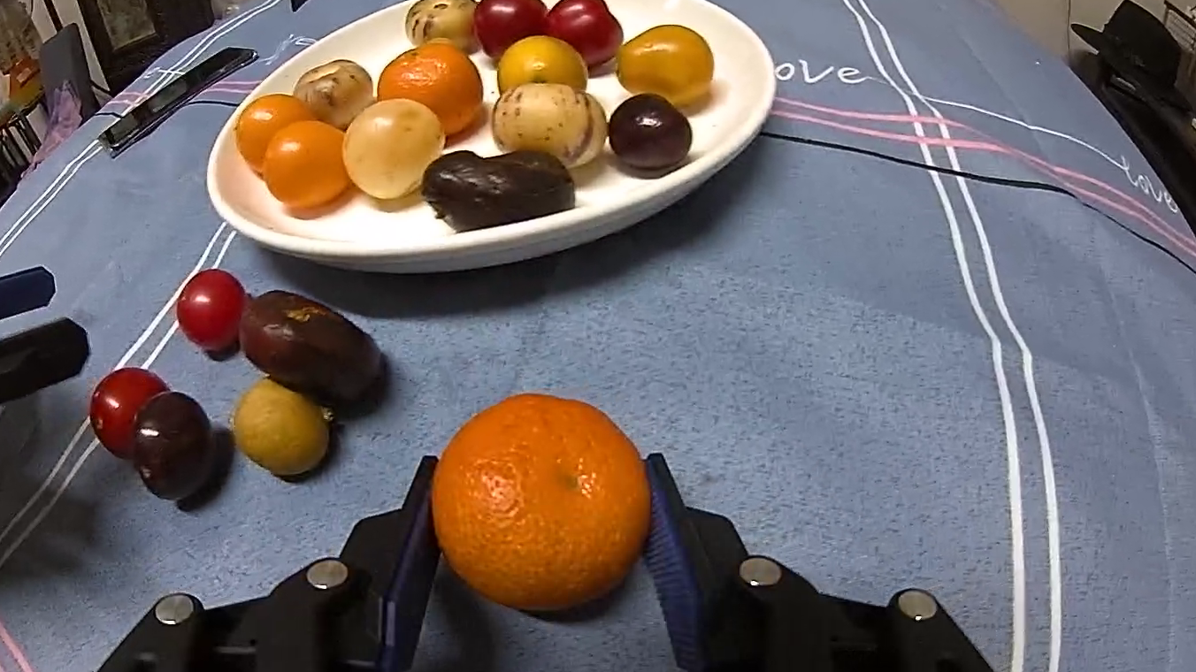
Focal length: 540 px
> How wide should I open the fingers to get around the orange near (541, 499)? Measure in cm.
Approximately 4.1 cm.
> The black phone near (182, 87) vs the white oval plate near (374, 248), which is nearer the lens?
That would be the white oval plate.
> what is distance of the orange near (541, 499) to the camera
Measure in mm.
92 mm from the camera.
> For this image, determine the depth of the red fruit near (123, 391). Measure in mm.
I'd say 134 mm.
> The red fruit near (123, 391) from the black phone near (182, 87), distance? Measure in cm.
Somewhere around 37.1 cm.
